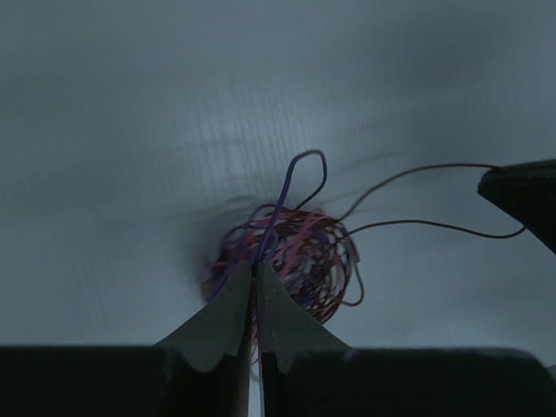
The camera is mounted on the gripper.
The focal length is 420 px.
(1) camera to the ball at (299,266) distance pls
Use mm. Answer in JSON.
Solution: {"estimate_mm": 266}
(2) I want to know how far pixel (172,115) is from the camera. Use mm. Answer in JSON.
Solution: {"estimate_mm": 244}
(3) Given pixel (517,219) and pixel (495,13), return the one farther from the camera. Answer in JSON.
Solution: {"estimate": "pixel (495,13)"}
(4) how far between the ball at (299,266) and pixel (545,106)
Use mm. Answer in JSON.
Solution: {"estimate_mm": 225}
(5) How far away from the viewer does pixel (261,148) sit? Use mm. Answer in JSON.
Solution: {"estimate_mm": 263}
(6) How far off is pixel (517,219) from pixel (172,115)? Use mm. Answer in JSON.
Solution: {"estimate_mm": 200}
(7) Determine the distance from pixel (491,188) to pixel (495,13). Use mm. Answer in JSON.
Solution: {"estimate_mm": 144}
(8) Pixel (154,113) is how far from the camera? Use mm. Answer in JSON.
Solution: {"estimate_mm": 241}
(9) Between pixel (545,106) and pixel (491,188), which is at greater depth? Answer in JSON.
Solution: {"estimate": "pixel (545,106)"}
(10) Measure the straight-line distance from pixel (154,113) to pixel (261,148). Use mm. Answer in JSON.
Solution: {"estimate_mm": 67}
